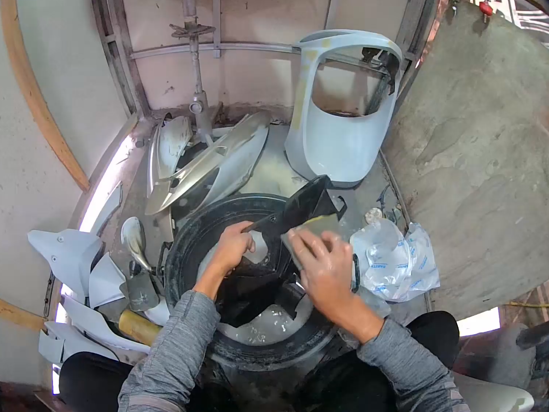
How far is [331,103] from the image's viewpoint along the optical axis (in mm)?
1177

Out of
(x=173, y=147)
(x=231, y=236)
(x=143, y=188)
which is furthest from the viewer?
(x=143, y=188)

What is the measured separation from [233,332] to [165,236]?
0.39 meters

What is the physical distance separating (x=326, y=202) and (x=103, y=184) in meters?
1.07

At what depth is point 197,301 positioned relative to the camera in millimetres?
325

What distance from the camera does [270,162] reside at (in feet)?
3.24

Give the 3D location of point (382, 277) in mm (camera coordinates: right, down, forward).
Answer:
(317, 206, 581)

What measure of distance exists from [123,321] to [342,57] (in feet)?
4.47

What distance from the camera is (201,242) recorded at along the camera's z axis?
61.0 centimetres

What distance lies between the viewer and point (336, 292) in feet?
1.00

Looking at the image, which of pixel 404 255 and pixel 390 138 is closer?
pixel 404 255

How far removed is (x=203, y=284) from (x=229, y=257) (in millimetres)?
67

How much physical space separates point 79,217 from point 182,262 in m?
0.56

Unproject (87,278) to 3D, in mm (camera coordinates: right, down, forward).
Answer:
(-646, 250, 548)

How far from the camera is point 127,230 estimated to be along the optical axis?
2.191ft

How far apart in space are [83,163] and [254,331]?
104.9 centimetres

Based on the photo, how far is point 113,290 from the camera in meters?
0.56

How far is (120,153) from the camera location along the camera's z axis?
1014 mm

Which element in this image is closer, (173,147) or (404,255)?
(404,255)

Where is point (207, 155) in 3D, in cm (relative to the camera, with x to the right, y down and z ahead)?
(-22.7, -17.3, 73.8)

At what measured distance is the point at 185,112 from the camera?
3.721ft

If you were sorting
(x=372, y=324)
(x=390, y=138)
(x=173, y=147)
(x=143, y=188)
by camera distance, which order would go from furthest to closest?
(x=390, y=138) > (x=143, y=188) > (x=173, y=147) > (x=372, y=324)

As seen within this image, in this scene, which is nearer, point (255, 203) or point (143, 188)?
point (255, 203)
